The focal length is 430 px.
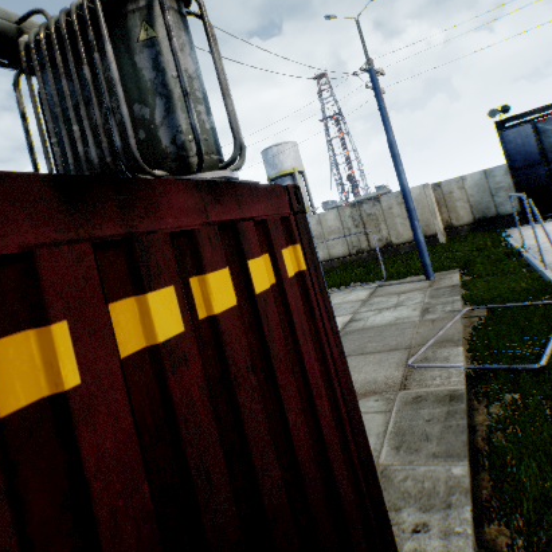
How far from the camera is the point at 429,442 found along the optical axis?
17.6 ft

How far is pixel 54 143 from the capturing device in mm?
5271

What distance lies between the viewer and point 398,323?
1090cm

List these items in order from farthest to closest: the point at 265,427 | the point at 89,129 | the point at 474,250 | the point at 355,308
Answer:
the point at 474,250 → the point at 355,308 → the point at 89,129 → the point at 265,427

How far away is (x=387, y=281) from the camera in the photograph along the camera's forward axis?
60.2ft

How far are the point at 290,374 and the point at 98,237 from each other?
129 cm

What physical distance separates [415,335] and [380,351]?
3.35ft

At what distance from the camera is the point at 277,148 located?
4438cm

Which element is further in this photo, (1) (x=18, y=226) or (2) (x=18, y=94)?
(2) (x=18, y=94)

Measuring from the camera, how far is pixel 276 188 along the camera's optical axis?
2.54 metres

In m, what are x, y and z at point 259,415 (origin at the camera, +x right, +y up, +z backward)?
(-0.08, -0.56, -1.85)

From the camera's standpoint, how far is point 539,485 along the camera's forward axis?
420 cm

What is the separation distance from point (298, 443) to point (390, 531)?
139cm

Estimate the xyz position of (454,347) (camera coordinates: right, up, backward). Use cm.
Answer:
(319, -123, -827)

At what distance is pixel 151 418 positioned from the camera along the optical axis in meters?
1.31

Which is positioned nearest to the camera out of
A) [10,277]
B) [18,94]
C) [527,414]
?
[10,277]

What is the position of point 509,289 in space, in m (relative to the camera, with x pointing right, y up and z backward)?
(5.81, -0.26, -11.40)

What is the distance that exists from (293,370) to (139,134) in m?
4.34

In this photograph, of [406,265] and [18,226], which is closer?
[18,226]

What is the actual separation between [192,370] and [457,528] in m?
3.50

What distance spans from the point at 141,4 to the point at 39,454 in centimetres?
586

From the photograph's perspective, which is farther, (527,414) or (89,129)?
(527,414)

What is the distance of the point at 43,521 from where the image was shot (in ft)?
3.18
